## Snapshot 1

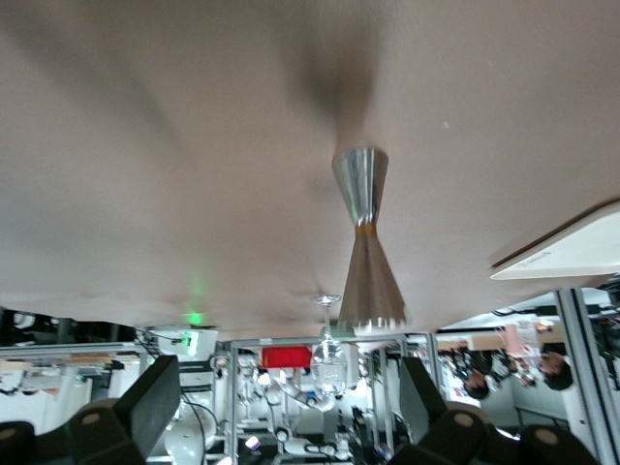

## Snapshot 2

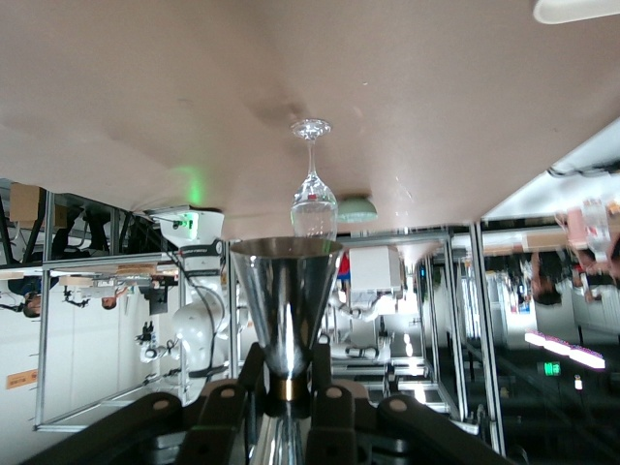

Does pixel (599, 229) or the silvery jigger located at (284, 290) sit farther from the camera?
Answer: pixel (599, 229)
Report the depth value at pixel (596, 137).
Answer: around 74.5 cm
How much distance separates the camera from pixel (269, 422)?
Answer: around 13.7 cm
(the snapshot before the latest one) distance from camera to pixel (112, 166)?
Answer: around 25.8 cm
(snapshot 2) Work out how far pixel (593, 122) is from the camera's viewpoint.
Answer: around 66.9 cm
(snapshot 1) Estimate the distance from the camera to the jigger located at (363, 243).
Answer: around 24.4 cm
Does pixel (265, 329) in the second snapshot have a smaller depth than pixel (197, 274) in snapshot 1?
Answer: yes
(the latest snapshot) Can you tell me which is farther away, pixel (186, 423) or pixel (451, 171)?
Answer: pixel (451, 171)
